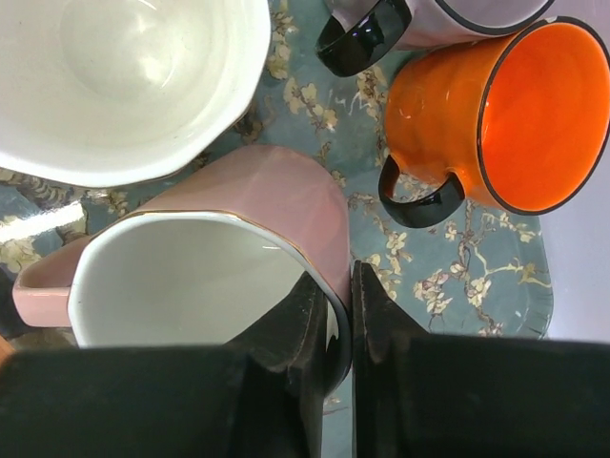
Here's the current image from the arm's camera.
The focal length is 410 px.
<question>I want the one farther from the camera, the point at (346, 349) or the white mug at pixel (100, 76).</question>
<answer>white mug at pixel (100, 76)</answer>
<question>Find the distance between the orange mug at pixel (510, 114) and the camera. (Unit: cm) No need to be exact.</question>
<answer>24</answer>
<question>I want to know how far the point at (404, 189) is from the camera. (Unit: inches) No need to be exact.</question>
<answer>10</answer>
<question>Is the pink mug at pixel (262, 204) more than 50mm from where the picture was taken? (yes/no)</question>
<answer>Yes</answer>
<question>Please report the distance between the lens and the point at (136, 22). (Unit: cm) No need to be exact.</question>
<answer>18</answer>
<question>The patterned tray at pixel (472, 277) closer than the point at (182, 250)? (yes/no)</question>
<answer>No</answer>
